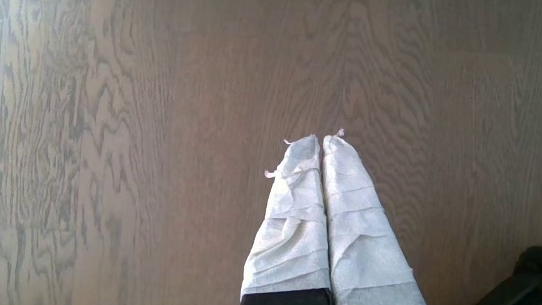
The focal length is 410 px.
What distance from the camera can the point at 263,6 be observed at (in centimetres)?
61.1

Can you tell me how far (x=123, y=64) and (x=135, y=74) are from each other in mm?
24

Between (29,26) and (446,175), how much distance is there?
658 millimetres

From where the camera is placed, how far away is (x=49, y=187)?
619 mm

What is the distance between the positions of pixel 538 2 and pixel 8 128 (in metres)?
0.803

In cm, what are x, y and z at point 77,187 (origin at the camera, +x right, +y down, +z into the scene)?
(-29.1, 5.2, 61.6)

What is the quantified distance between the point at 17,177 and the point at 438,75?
64.8 centimetres

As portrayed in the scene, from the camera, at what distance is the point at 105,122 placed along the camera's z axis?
0.615m

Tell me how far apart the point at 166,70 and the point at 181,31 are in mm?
63

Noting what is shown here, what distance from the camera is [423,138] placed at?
59.0cm

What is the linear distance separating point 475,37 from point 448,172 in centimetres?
19.9

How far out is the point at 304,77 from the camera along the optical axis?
1.984 ft

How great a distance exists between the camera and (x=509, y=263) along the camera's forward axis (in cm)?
57.3

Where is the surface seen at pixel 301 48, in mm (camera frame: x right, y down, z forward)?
(45, -153, 606)

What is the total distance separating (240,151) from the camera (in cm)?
60.5

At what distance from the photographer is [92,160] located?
2.019 ft

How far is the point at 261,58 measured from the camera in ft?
1.997

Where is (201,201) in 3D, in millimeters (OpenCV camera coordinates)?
(-102, 73, 606)
